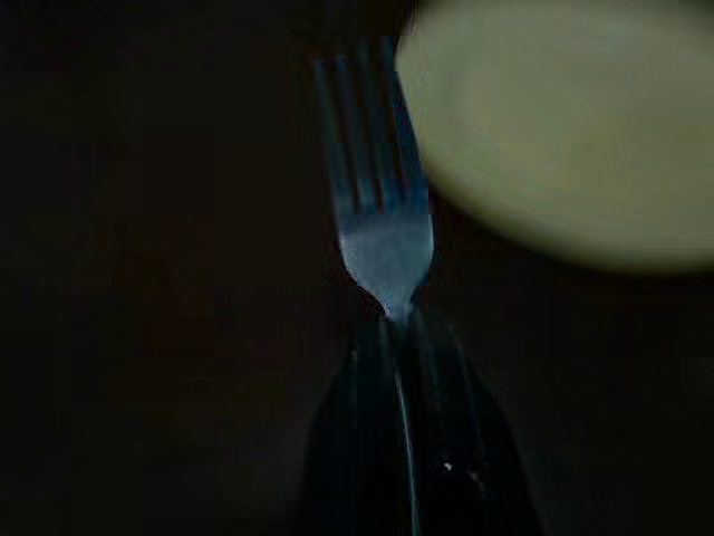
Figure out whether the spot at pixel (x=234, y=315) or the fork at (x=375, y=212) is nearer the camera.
the fork at (x=375, y=212)
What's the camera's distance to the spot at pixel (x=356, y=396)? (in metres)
0.077 metres
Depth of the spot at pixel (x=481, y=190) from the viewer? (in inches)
7.4 inches
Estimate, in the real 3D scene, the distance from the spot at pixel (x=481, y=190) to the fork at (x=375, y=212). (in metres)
0.087 metres
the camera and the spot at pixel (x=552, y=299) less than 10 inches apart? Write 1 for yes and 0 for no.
1
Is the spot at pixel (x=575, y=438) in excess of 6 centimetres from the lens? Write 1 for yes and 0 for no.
1
